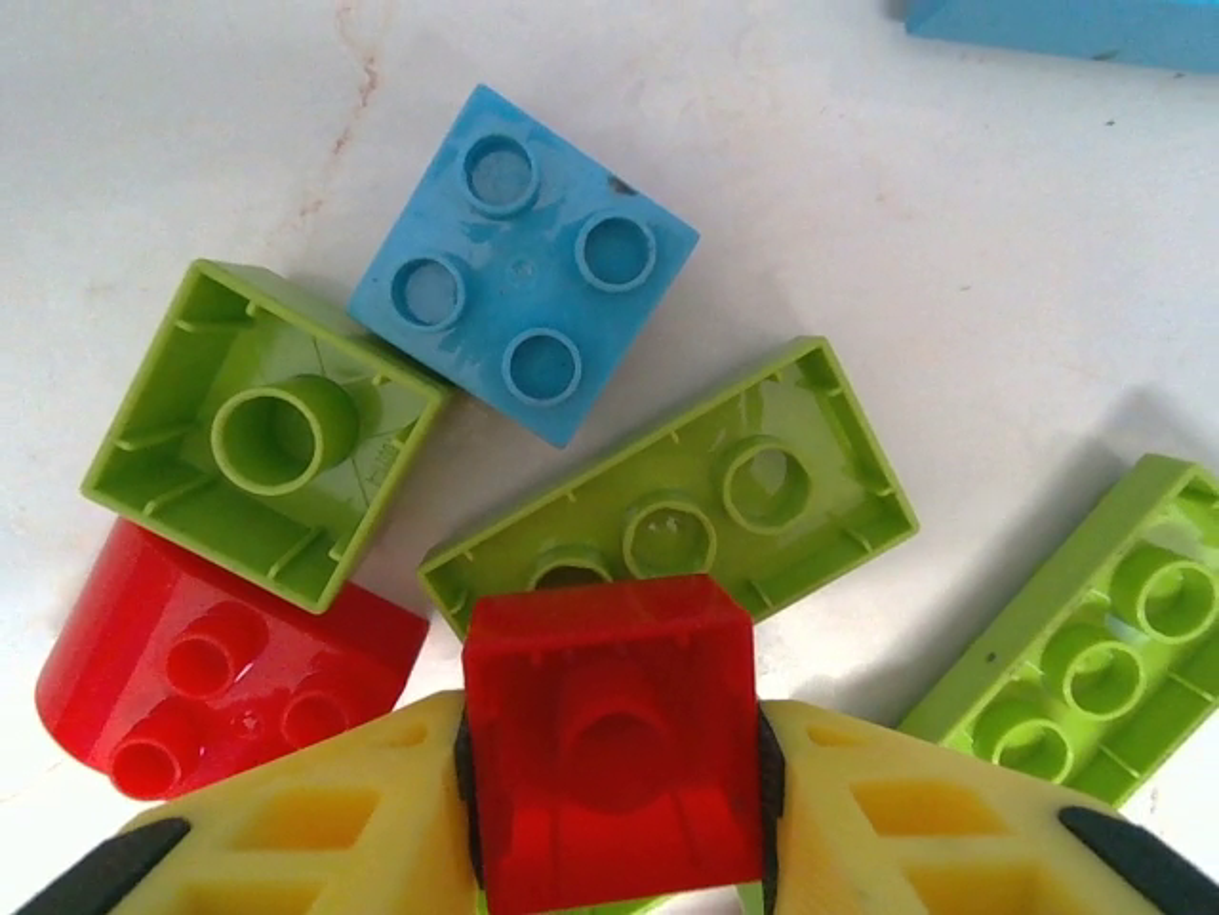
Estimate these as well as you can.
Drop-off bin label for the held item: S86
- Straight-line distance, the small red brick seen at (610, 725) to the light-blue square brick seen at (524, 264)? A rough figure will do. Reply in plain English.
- The estimated distance from the light-blue square brick seen at (524, 264) to the small red brick seen at (610, 725) is 2 in.
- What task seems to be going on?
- The gripper seems to be picking up or sorting toy bricks.
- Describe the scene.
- A yellow gripper holds a red toy brick with its hollow side facing the camera. Below it, green, blue and red toy bricks lie scattered on a whitish surface with a few marks. Some of the green bricks are upside down.
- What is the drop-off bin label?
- Bin S86
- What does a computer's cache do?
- A cache keeps often-used data close at hand so it can be reached faster.
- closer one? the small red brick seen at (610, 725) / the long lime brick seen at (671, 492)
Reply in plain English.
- Of the small red brick seen at (610, 725) and the long lime brick seen at (671, 492), the lower depth value goes to the small red brick.
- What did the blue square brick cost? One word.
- Unknown
